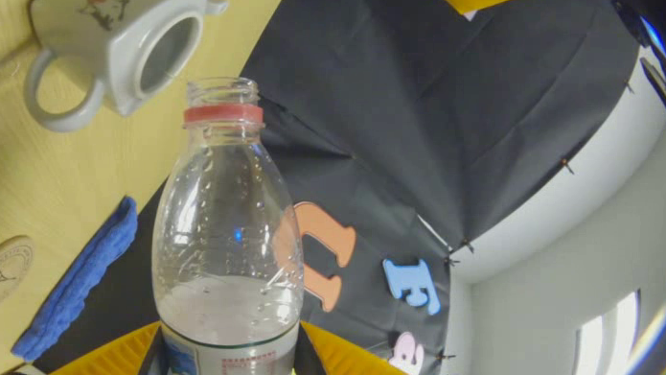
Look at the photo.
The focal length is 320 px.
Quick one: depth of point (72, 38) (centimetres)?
7.1 centimetres
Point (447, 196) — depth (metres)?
1.476 metres
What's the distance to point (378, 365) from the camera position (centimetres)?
9.5 centimetres
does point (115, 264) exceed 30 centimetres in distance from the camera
yes
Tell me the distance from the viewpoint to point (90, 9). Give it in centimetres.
7.0 centimetres
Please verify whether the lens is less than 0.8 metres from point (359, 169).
no
